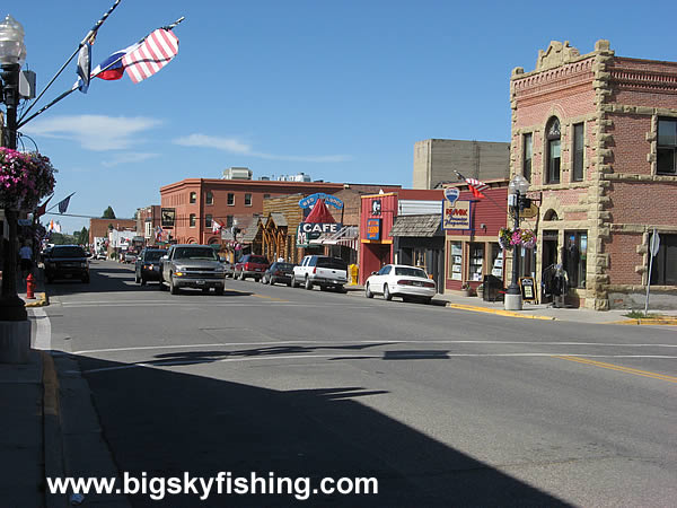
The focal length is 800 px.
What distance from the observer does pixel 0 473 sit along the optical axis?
583cm

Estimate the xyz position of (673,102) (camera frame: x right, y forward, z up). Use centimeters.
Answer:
(1254, 2981, 569)

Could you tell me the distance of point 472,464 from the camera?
6613mm

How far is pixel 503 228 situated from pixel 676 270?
23.7ft

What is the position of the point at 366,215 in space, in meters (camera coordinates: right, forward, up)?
(1.78, 51.31, 2.51)

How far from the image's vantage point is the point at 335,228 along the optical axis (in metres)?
57.1

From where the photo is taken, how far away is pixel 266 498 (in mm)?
5770

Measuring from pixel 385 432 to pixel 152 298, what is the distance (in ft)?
68.5

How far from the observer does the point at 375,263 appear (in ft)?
168

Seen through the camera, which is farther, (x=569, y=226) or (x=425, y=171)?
(x=425, y=171)

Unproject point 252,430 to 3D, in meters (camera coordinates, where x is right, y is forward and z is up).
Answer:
(-0.84, 7.78, -1.73)

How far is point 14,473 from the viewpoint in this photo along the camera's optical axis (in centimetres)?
587

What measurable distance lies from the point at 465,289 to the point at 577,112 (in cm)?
1047

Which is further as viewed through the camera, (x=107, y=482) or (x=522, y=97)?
(x=522, y=97)

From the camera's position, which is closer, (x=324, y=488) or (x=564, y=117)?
(x=324, y=488)

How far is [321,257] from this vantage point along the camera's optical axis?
41719 millimetres

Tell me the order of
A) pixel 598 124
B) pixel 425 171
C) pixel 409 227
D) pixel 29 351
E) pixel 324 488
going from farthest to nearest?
pixel 425 171, pixel 409 227, pixel 598 124, pixel 29 351, pixel 324 488

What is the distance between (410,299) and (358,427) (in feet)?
90.6

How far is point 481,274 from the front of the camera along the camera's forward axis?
3766 cm

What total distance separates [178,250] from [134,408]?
21854mm

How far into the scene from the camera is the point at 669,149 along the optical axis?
30.0 meters

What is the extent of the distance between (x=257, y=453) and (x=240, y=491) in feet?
3.37

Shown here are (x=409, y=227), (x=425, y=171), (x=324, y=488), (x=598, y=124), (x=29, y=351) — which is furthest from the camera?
(x=425, y=171)
